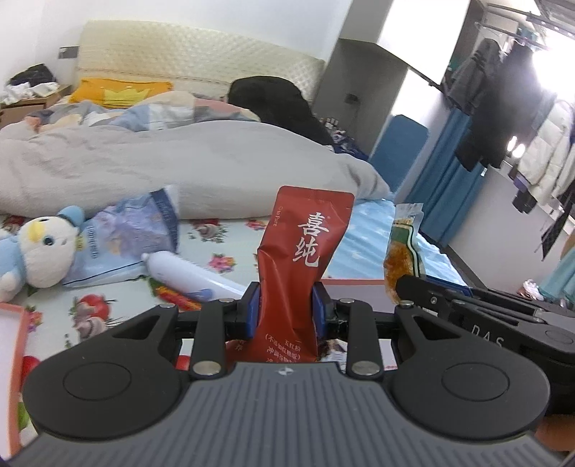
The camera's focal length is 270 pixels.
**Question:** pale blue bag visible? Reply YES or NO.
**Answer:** YES

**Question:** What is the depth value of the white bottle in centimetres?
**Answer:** About 43.2 cm

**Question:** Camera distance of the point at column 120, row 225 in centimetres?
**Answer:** About 42.5 cm

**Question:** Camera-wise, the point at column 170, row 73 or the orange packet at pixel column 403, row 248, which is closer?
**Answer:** The orange packet at pixel column 403, row 248

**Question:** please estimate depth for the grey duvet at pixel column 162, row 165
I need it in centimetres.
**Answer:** About 62.7 cm

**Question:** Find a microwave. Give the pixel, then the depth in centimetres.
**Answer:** This photo doesn't show any microwave.

